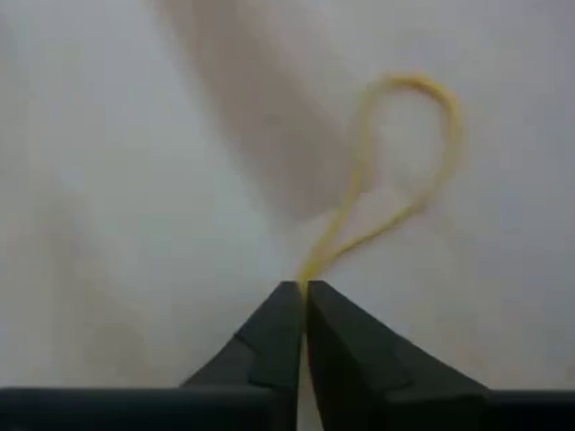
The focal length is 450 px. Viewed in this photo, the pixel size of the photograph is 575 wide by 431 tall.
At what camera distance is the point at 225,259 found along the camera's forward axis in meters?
0.12

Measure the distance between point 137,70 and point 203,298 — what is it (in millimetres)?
73

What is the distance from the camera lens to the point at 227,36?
0.451 ft

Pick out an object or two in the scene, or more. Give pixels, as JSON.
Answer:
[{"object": "thin yellow rubber band", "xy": [403, 158]}]

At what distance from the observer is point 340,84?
0.438 ft

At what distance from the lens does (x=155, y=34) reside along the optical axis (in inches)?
5.39

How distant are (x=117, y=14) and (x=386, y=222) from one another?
0.348 feet

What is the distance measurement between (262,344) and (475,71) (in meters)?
0.11

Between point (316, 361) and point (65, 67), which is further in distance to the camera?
point (65, 67)

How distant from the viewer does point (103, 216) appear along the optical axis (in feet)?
0.39

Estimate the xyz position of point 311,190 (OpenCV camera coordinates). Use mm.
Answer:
(6, -7, 123)

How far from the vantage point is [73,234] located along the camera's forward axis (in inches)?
4.59

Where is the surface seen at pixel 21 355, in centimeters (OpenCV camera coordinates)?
(-6.8, 3.5, 10.7)

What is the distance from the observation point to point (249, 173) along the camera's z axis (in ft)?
0.41

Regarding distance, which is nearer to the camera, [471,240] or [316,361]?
[316,361]

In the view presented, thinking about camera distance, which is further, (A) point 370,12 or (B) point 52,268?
(A) point 370,12

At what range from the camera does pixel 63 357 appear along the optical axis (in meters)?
0.11

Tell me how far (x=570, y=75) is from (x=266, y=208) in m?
0.10
